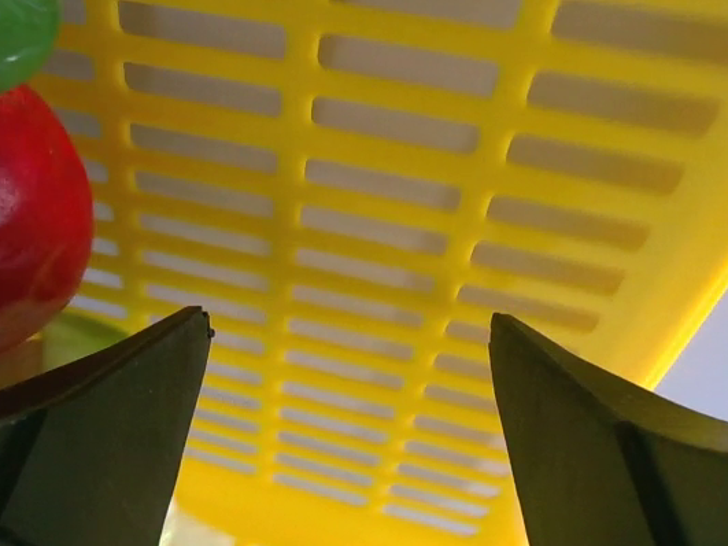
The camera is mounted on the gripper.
Input: Need depth of point column 723, row 47 from the camera. (Unit: cm) Roughly is fine.
Output: Close to 11 centimeters.
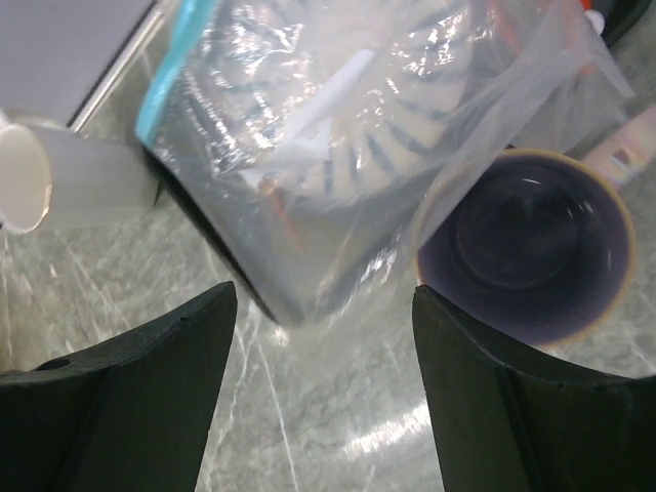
Input: Need depth of point column 125, row 246 from the camera. (Unit: cm) Roughly is fine.
Output: Close to 43 centimeters.
